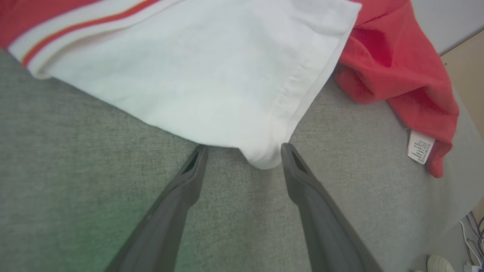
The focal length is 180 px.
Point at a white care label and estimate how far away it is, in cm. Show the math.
Position in the image: (421, 142)
Endpoints: (408, 143), (430, 152)
Span in pixels = √((430 − 408)² + (152 − 143)²) = 24 px
Physical span ≈ 2.6 cm
Distance = focal length × physical span / span in pixels = 180 × 2.6 / 24 = 19.5 cm
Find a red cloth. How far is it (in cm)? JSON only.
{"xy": [387, 45], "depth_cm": 13.9}
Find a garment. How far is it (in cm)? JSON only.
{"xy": [214, 67], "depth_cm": 10.8}
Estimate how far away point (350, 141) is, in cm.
15.2
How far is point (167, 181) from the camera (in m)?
0.091
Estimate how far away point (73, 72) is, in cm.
8.1
